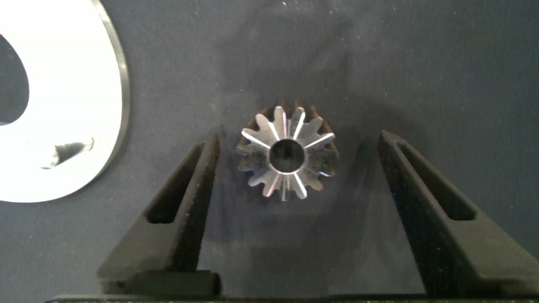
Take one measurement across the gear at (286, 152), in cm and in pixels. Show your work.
Actual span: about 3.7 cm
Edge pixels: (244, 156), (334, 148)
Apparent span = sqrt((334 - 244)^2 + (156 - 148)^2) = 90 px
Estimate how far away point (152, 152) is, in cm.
14.4
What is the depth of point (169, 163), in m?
0.146
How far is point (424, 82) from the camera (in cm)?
12.5
